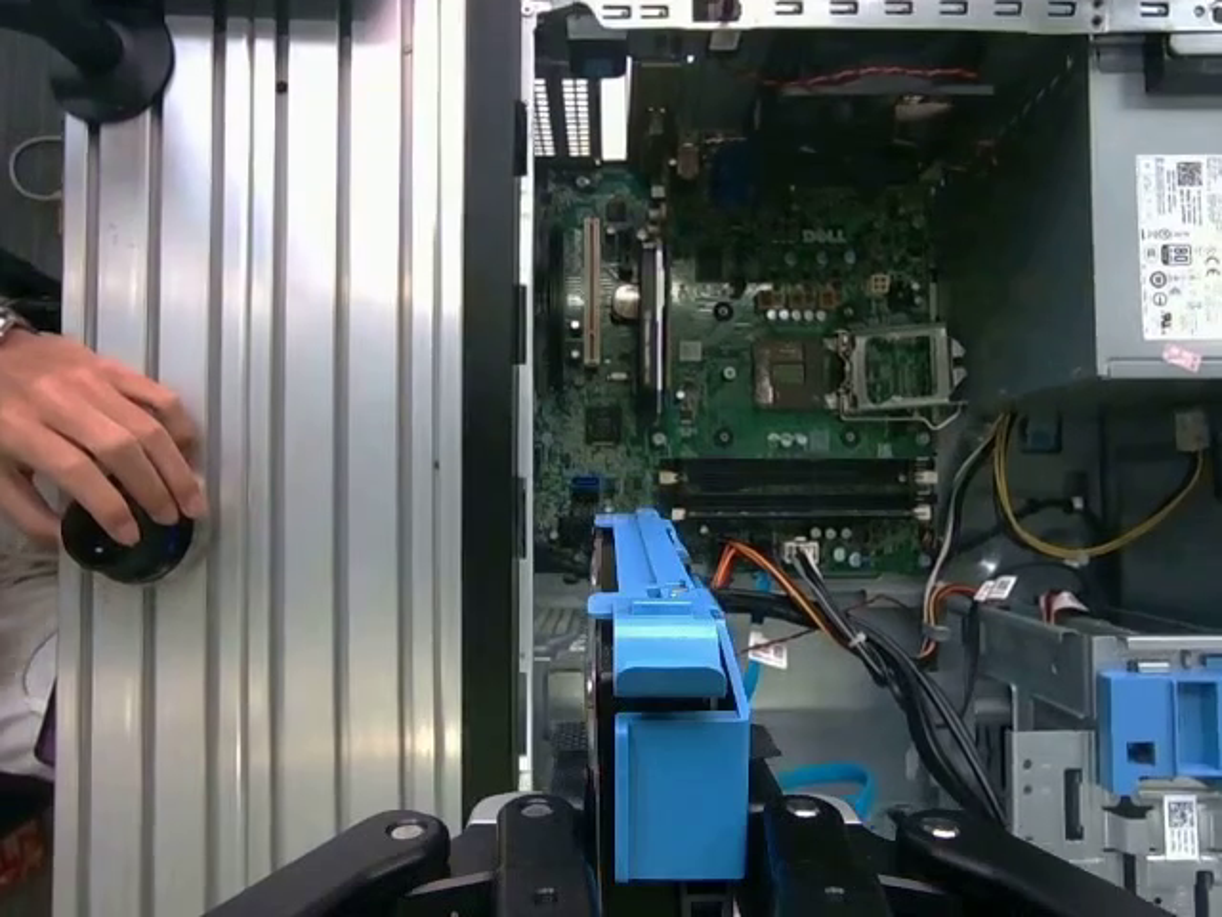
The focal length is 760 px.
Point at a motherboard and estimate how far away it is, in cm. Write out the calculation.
Location: (745, 363)
Endpoints: (737, 538), (750, 204)
Span in pixels = √((750 - 737)² + (538 - 204)²) = 334 px
Actual span ≈ 20.0 cm
Distance from the camera = focal length × actual span / span in pixels = 760 × 20.0 / 334 = 45.5 cm
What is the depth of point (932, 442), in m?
0.452
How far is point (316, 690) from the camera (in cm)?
46.4
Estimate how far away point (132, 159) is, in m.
0.478
